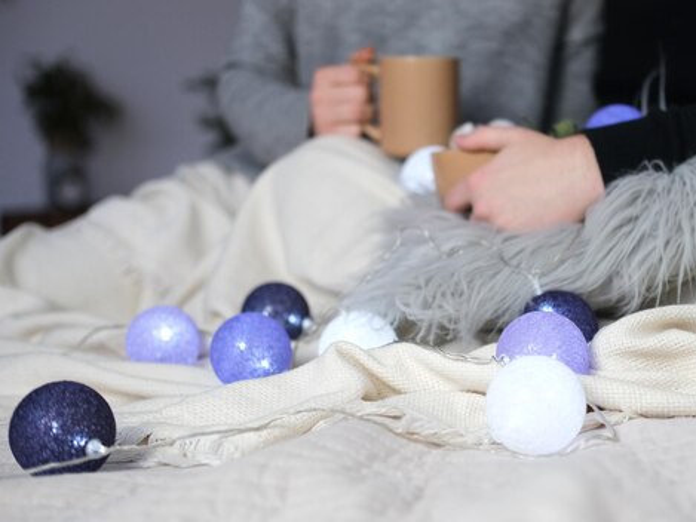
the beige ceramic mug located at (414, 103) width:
0.10 metres
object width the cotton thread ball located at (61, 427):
0.07 metres
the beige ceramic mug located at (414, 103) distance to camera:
1.44 metres
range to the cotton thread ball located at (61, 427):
0.97 metres
